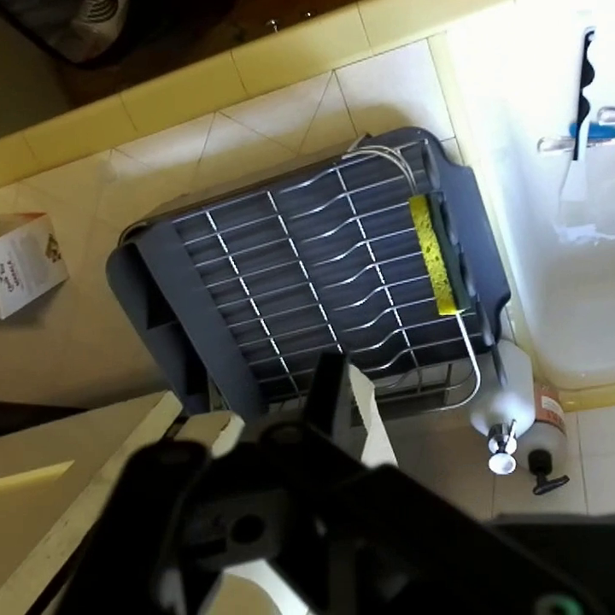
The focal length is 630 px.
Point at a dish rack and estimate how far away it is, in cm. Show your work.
Pixel: (268, 276)
Opposite edges: (157, 362), (493, 242)
Size in the image = sqrt((493 - 157)**2 + (362 - 242)**2) = 357 px
True size ~ 41.2 cm
Depth = focal length * true size / size in the image = 630 * 41.2 / 357 = 72.7 cm
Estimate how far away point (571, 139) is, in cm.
85.5
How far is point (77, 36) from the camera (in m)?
1.112
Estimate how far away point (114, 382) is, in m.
0.962
